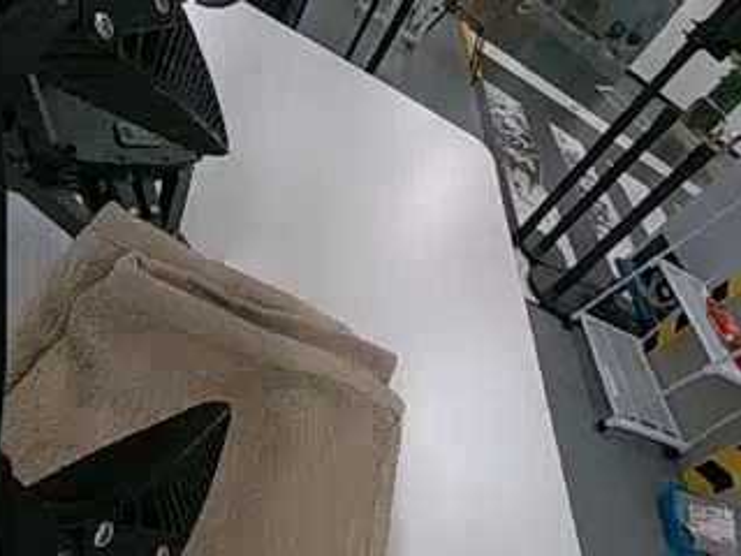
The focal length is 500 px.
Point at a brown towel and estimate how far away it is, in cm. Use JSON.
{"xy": [153, 332], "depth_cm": 26.2}
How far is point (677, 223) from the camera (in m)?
2.50
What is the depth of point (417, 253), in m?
0.49
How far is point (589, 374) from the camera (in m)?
2.07
